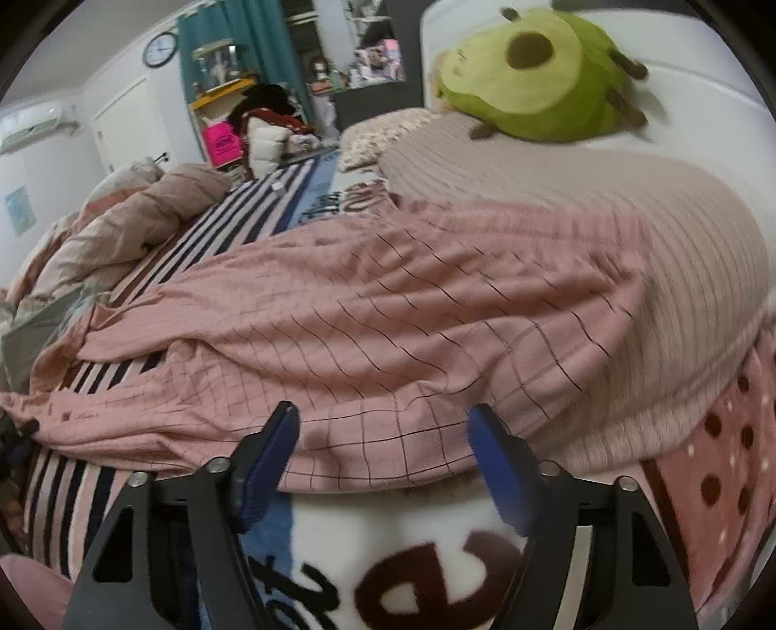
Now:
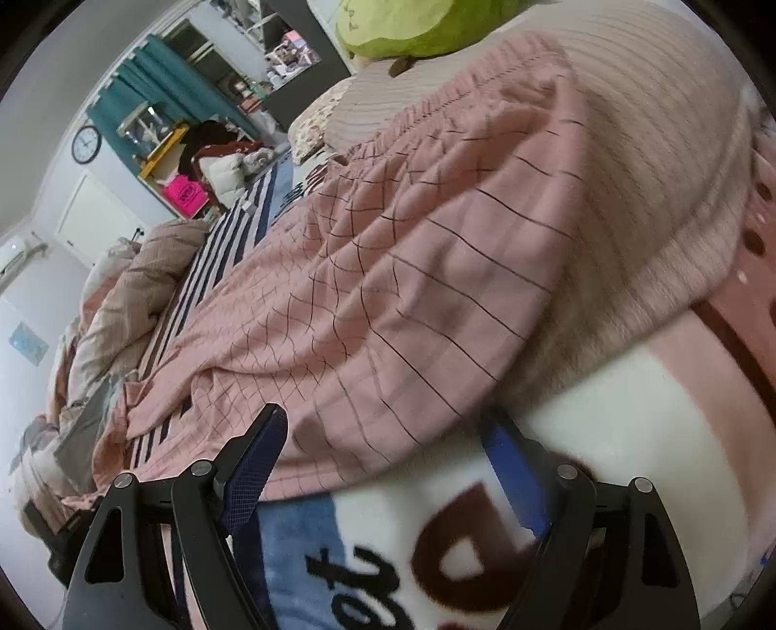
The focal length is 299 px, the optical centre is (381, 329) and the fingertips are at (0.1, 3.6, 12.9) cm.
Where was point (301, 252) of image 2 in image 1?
[328, 272]
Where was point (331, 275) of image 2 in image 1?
[363, 314]
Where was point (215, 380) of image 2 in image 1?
[198, 353]
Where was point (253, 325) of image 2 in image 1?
[261, 320]
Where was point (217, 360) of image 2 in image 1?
[209, 336]
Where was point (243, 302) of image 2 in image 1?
[248, 288]
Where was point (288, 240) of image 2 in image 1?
[320, 254]
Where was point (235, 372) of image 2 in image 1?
[223, 356]
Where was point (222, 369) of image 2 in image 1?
[210, 346]
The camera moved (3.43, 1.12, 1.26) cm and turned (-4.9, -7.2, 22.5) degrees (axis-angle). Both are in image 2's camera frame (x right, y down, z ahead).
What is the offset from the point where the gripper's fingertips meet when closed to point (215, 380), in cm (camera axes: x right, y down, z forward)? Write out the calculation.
Same point in image 1: (198, 353)
Lens distortion: significant, but it mostly cancels in the depth
Corrected for the turn = (198, 353) rotated by (4.9, 7.2, -22.5) degrees = (263, 384)
Shift in x = 263 - 215 = 48 px
Pixels from centre = 263 - 381 = -118 px
Depth = (focal length * move right - pixels from centre * move ahead) / shift = (299 * 3.43 - (-118) * 1.26) / 48 = (1025.57 - (-148.68)) / 48 = 1174.25 / 48 = 24.5 cm
Right of the camera ~ -15.5 cm
Down from the camera ~ 4.8 cm
Offset = (right, down, depth) - fingertips = (-15.5, 4.8, 24.5) - (0.1, 3.6, 12.9) = (-15.6, 1.2, 11.6) cm
Between the fingers? no
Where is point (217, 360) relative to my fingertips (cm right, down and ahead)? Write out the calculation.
Same point in image 1: (209, 336)
Lens distortion: significant, but it mostly cancels in the depth
Corrected for the turn = (209, 336) rotated by (4.9, 7.2, -22.5) degrees = (266, 365)
Shift in x = 266 - 217 = 49 px
Pixels from centre = 266 - 381 = -115 px
Depth = (focal length * move right - pixels from centre * move ahead) / shift = (299 * 3.43 - (-115) * 1.26) / 49 = (1025.57 - (-144.9)) / 49 = 1170.47 / 49 = 23.9 cm
Right of the camera ~ -14.8 cm
Down from the camera ~ 2.9 cm
Offset = (right, down, depth) - fingertips = (-14.8, 2.9, 23.9) - (0.1, 3.6, 12.9) = (-14.9, -0.7, 11.0) cm
Between the fingers? no
